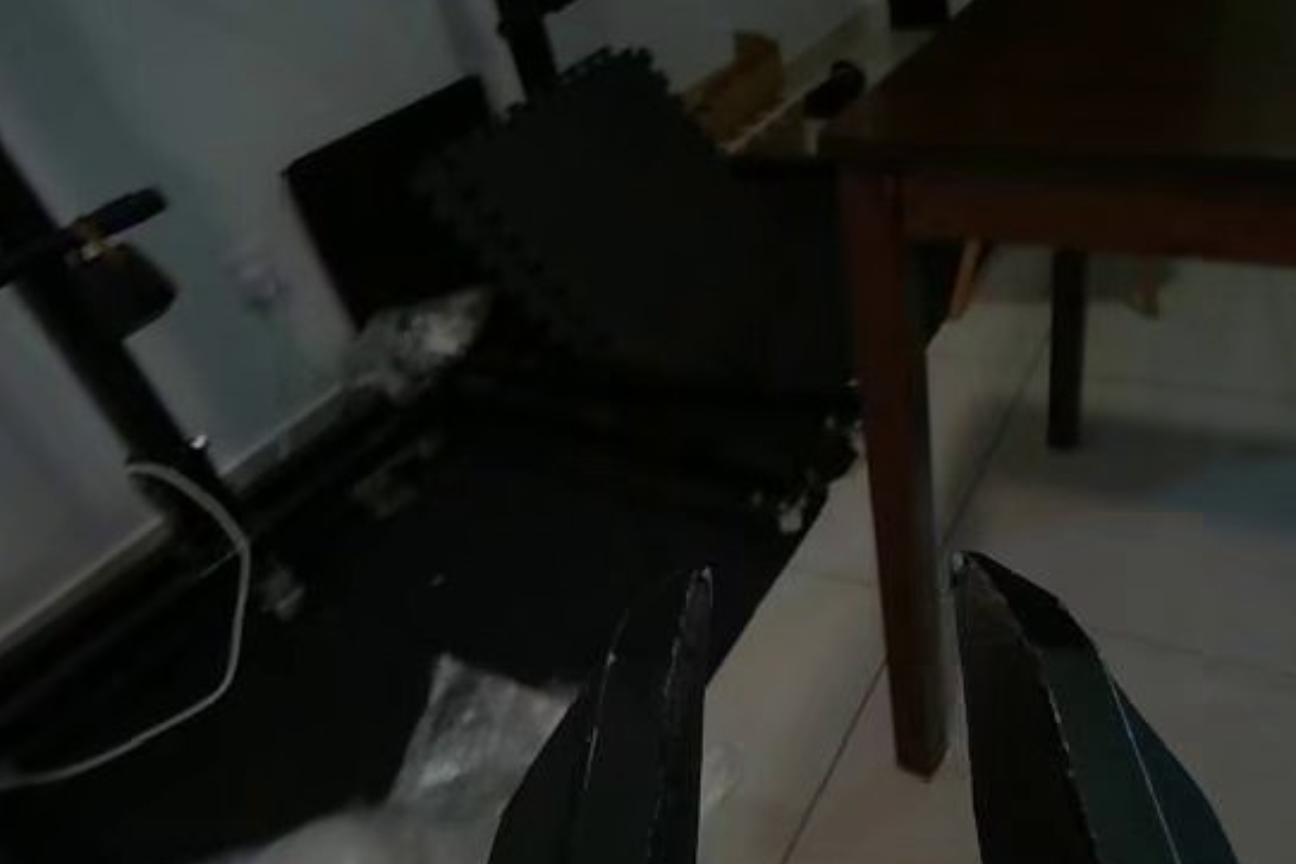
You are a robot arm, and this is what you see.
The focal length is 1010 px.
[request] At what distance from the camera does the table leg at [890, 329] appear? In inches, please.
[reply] 29.0
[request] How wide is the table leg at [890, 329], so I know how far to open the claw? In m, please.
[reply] 0.049
